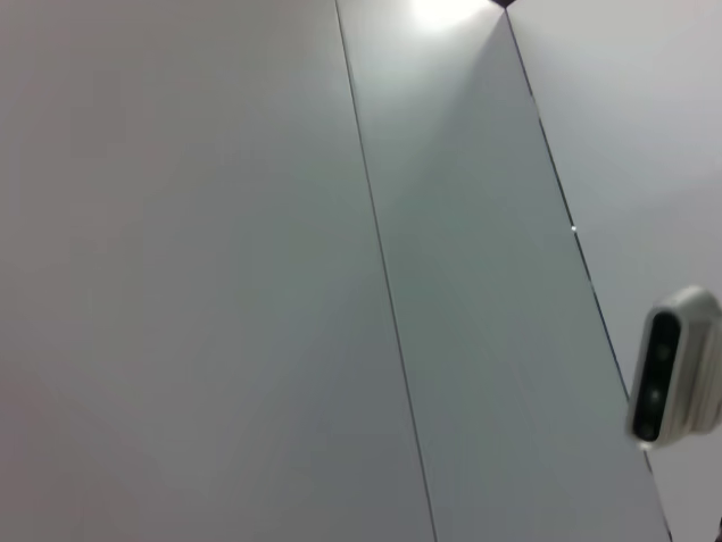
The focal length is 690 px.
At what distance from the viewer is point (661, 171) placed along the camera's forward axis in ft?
3.15

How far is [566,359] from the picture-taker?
0.88m

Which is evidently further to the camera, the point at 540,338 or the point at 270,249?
the point at 540,338

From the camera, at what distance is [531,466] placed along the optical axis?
0.74 m

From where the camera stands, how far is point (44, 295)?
461 mm

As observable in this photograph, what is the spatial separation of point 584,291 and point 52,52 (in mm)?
733

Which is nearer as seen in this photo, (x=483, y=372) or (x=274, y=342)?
(x=274, y=342)

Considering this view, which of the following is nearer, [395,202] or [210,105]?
[210,105]

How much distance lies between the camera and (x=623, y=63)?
103.8 cm

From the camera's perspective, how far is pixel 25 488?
0.41m

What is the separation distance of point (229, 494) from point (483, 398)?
0.33m

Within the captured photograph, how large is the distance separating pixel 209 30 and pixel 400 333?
1.150 feet

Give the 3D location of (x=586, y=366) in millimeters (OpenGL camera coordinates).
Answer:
(289, -123, -899)

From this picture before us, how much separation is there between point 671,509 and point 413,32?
706 millimetres

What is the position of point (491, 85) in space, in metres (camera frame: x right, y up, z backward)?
(0.199, 0.283, -1.064)

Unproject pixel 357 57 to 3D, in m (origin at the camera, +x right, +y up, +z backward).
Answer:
(-0.004, 0.259, -0.842)

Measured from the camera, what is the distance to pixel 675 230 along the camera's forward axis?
0.93 metres

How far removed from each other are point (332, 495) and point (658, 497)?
1.749 feet

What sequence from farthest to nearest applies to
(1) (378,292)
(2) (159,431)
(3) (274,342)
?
1. (1) (378,292)
2. (3) (274,342)
3. (2) (159,431)

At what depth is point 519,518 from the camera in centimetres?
68.8

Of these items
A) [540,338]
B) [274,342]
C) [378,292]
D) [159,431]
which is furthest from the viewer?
[540,338]

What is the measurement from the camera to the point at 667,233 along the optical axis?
3.078ft

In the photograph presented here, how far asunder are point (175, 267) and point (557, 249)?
2.009ft
